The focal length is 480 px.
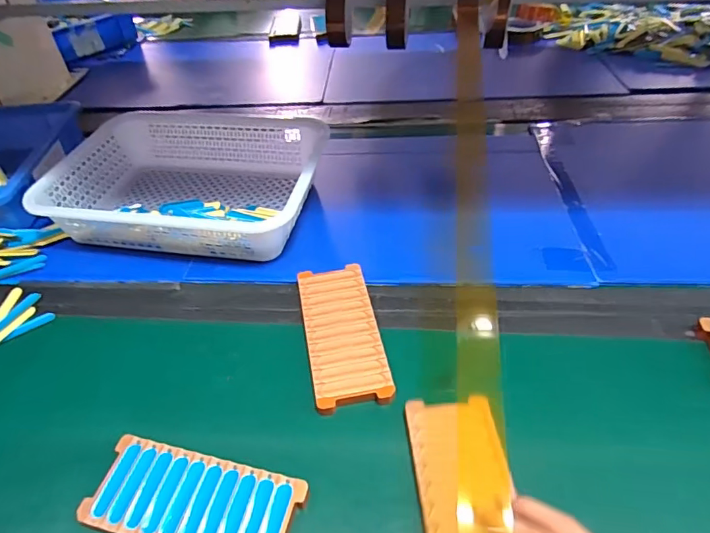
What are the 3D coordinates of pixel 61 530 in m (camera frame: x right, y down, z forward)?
(-0.237, 0.213, 0.376)

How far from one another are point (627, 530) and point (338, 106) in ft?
2.582

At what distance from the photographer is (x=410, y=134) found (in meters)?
0.818

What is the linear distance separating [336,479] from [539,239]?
382 millimetres

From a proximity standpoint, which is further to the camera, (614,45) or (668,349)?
(614,45)

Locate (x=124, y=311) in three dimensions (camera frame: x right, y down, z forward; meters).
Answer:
(-0.271, 0.052, 0.549)

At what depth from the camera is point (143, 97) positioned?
129.4 cm

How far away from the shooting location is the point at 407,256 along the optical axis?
0.602 metres

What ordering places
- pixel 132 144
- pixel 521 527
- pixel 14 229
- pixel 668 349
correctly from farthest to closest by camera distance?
pixel 132 144 > pixel 14 229 > pixel 668 349 > pixel 521 527

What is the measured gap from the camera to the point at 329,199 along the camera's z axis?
69.5 cm

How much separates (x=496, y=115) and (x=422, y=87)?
10.39 inches

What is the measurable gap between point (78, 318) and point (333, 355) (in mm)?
306

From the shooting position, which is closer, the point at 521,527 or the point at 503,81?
the point at 521,527

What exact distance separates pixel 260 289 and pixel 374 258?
14.9 centimetres

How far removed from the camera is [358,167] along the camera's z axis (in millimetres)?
747

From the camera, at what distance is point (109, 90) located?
1.188 metres

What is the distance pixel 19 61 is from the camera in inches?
36.32

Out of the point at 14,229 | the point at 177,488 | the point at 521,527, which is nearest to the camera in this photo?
the point at 521,527

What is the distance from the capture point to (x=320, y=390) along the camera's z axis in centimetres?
45.4

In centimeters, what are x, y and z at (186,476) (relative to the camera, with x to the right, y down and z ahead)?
(-14.2, 17.7, 39.6)

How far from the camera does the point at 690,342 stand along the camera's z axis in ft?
1.598

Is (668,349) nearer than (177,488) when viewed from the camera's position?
No

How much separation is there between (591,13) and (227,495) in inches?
52.75
